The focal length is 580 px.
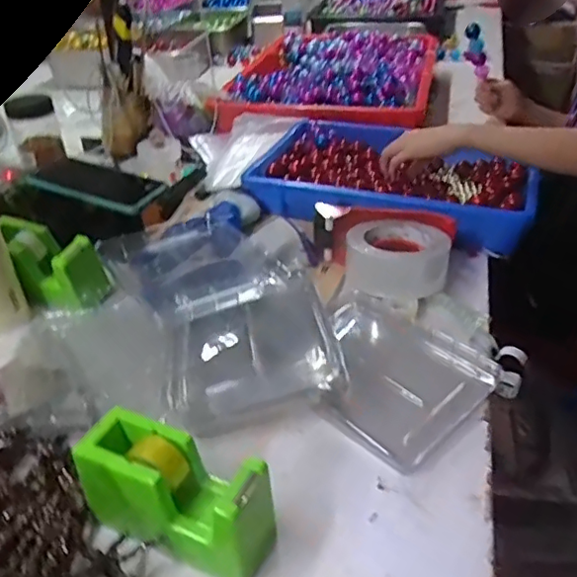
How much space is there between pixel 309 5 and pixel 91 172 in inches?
47.61

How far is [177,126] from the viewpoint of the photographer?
38.66 inches

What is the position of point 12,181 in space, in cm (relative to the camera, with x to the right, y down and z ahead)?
(-35.3, -13.7, 74.7)

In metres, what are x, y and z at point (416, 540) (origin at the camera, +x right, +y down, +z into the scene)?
(0.090, 0.177, 0.410)

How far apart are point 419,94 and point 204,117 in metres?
0.372

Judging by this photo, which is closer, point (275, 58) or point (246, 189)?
point (246, 189)

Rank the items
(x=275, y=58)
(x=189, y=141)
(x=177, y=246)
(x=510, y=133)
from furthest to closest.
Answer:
(x=275, y=58) → (x=189, y=141) → (x=510, y=133) → (x=177, y=246)

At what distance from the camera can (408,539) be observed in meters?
0.411

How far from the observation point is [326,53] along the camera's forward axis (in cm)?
118.3

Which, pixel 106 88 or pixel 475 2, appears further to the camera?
pixel 475 2

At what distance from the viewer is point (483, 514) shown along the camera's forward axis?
42.3cm

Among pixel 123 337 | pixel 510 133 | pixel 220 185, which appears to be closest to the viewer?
pixel 123 337

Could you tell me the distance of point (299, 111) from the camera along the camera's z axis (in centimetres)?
93.9

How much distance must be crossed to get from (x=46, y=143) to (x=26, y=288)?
0.289m

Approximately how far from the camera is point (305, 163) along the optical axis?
85.4 cm

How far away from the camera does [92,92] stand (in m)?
0.969

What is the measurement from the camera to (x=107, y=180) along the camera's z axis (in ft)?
2.394

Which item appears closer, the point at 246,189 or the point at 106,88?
the point at 246,189

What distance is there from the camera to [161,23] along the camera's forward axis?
1621mm

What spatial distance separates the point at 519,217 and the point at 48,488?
21.15 inches

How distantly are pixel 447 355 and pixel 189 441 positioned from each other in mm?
270

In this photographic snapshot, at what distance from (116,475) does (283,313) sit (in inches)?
11.10

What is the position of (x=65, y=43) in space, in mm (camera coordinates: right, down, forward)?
(-486, -534, 1274)
